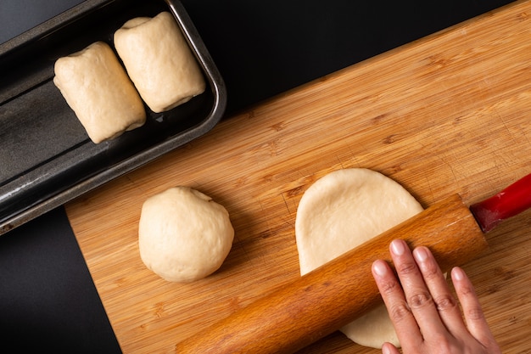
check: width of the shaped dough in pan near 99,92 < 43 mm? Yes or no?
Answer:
No
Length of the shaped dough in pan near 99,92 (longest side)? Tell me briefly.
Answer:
The longest visible dimension of the shaped dough in pan near 99,92 is 80 mm.
